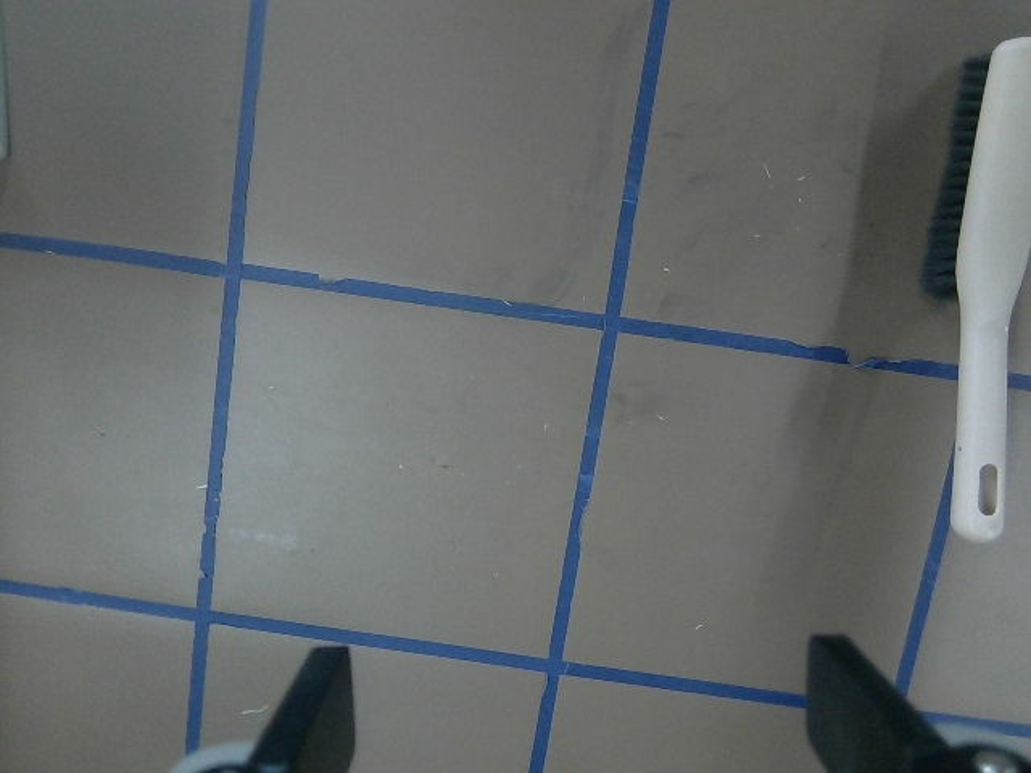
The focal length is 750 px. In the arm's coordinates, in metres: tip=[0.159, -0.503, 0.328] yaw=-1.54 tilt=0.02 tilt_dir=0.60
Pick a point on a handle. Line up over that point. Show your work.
Handle: pixel (978, 467)
Where the gripper would land: (548, 435)
Offset right in the image: about 0.231 m
Offset up in the image: about -0.011 m
Image right, in the arm's axes = (cos(yaw), sin(yaw)) = (cos(-1.54), sin(-1.54)) = (0.031, -1.000)
Image up, in the arm's axes = (-sin(yaw), cos(yaw)) = (1.000, 0.031)
Move = offset right * image right + offset up * image up = 0.231 * (0.031, -1.000) + (-0.011) * (1.000, 0.031) = (-0.004, -0.231) m
Target = tip + move = (0.159, -0.503) + (-0.004, -0.231) = (0.155, -0.734) m
Distance to move = sqrt((-0.004)^2 + (-0.231)^2) = 0.231 m
Lined up to begin with (within 0.02 m)? 0.231 >= 0.02, so no
